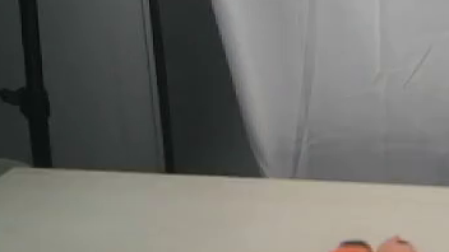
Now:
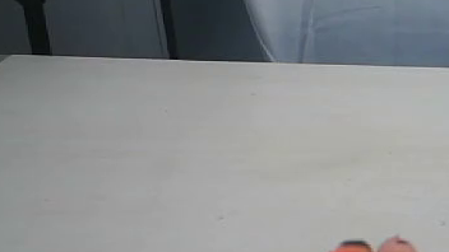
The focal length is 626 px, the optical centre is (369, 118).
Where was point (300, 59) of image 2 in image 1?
[294, 173]
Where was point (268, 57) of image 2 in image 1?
[263, 170]
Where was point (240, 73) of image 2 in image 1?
[235, 190]
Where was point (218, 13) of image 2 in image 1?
[215, 121]
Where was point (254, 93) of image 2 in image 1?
[248, 212]
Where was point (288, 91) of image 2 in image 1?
[281, 210]
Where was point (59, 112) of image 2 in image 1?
[57, 231]
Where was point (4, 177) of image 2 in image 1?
out of view
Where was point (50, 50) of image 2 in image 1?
[51, 162]
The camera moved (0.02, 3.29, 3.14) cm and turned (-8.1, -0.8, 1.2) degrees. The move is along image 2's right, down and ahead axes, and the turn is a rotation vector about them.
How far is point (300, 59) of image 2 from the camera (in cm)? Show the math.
Same point in image 1: (294, 173)
Lens distortion: small
Corrected for the turn = (294, 173) rotated by (8.1, 0.8, -1.2) degrees = (303, 86)
Disparity in y = 86 - 59 = 27 px
Pixels from centre = 86 - 118 = -32 px
Depth = (focal length * move down - pixels from centre * move ahead) / disparity = (626 * 3.29 - (-32) * 3.14) / 27 = (2059.54 - (-100.48)) / 27 = 2160.02 / 27 = 80.0 cm
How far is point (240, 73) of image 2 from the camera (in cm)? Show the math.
Same point in image 1: (235, 190)
Lens distortion: small
Corrected for the turn = (235, 190) rotated by (8.1, 0.8, -1.2) degrees = (246, 104)
Disparity in y = 104 - 73 = 31 px
Pixels from centre = 104 - 118 = -14 px
Depth = (focal length * move down - pixels from centre * move ahead) / disparity = (626 * 3.29 - (-14) * 3.14) / 31 = (2059.54 - (-43.96)) / 31 = 2103.5 / 31 = 67.9 cm
